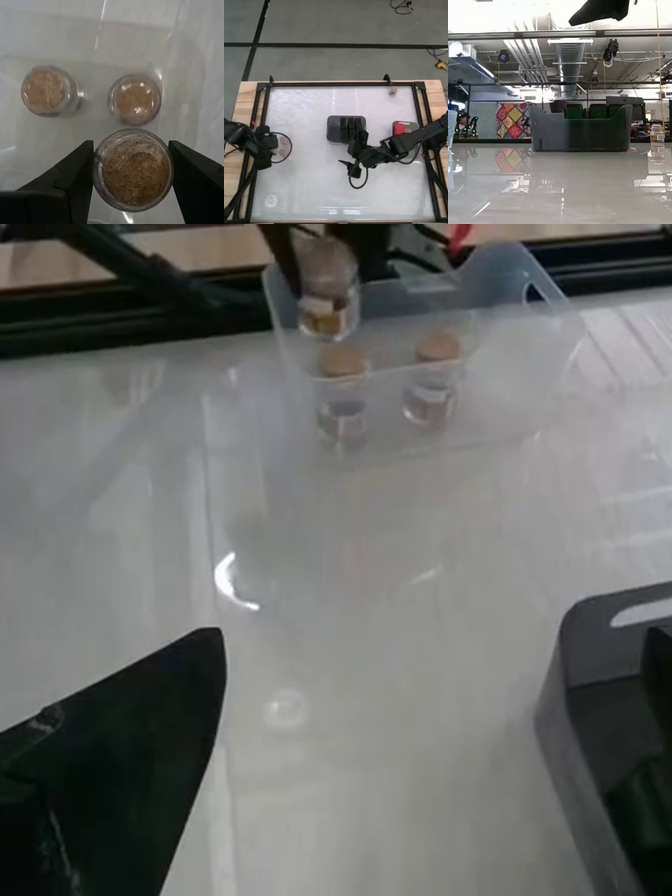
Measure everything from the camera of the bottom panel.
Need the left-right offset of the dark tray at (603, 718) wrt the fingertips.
right: 10.0 cm
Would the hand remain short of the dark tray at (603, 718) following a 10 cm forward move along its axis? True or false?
true
